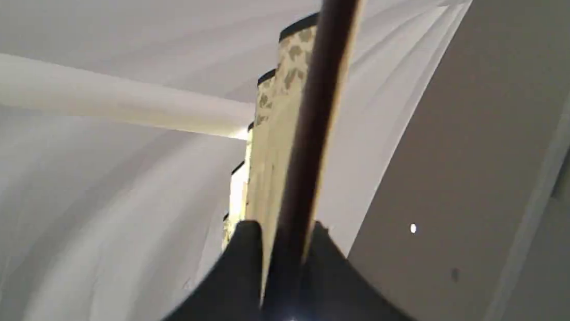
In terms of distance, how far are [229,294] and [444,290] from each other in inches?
147.97

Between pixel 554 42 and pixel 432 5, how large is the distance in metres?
1.924

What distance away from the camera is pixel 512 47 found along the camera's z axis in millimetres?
2941

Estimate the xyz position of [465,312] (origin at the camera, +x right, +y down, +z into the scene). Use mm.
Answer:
(1293, 1086, 3456)

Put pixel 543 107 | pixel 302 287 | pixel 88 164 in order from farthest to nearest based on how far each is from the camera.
pixel 543 107 → pixel 88 164 → pixel 302 287

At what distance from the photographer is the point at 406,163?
351.6 centimetres

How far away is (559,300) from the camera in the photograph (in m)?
3.326

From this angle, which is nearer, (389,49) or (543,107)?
(389,49)

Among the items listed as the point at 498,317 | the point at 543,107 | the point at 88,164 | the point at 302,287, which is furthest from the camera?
the point at 498,317

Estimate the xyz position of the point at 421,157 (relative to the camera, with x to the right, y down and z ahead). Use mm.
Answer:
(996, -24, 3440)

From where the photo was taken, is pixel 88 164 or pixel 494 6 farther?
pixel 494 6

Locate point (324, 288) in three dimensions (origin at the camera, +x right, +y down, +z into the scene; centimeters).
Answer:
(0.7, 2.3, 8.4)

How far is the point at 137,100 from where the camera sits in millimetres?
273

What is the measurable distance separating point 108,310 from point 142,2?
2.819 feet

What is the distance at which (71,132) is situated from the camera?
1.120 m

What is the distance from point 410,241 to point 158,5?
2.986 metres

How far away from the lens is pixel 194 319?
7.2cm

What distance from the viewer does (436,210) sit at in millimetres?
3437

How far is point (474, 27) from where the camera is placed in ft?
10.085

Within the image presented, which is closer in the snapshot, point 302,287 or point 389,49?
point 302,287

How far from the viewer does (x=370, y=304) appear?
78 mm

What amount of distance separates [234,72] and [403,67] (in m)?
0.479

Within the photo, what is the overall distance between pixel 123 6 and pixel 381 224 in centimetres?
302.8
